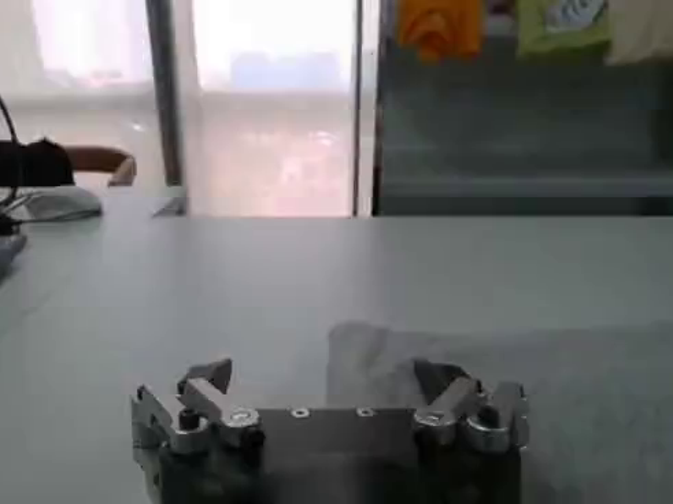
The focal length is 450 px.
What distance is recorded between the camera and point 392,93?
142.9 cm

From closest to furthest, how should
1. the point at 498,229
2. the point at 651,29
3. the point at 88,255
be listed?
1. the point at 88,255
2. the point at 498,229
3. the point at 651,29

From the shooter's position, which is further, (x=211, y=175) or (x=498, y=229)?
(x=211, y=175)

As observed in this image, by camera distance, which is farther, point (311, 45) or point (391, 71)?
point (311, 45)

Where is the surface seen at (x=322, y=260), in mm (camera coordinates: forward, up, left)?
(462, -9, 15)

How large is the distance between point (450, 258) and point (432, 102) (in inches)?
42.95

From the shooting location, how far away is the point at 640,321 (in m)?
0.356

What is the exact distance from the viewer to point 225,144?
5.576 ft

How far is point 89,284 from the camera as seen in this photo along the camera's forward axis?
0.402 metres

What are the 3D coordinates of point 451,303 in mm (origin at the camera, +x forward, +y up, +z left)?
(376, -42, -92)

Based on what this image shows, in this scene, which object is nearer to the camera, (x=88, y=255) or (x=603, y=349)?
(x=603, y=349)

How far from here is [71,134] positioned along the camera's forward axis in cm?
169.5

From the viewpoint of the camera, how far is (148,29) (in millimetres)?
1567

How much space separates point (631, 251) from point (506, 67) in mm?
1085

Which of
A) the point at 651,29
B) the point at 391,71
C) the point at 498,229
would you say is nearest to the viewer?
the point at 498,229

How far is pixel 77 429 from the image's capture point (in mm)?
227

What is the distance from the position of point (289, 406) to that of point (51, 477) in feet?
0.396

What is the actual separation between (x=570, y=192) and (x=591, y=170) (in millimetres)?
165

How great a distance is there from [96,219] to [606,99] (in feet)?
4.934

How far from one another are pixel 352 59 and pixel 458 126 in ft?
1.420

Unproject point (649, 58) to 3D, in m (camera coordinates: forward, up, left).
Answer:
(1.070, 0.431, -0.691)

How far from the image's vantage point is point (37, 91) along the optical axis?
64.52 inches

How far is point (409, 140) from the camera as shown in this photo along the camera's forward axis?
148.1 centimetres
